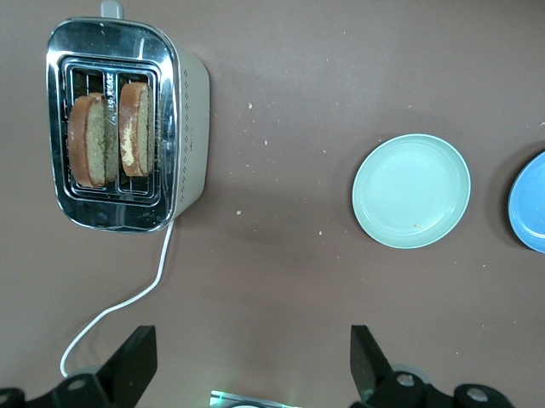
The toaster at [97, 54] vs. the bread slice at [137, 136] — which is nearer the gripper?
the bread slice

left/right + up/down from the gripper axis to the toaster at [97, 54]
left by 18.6 cm and up by 21.3 cm

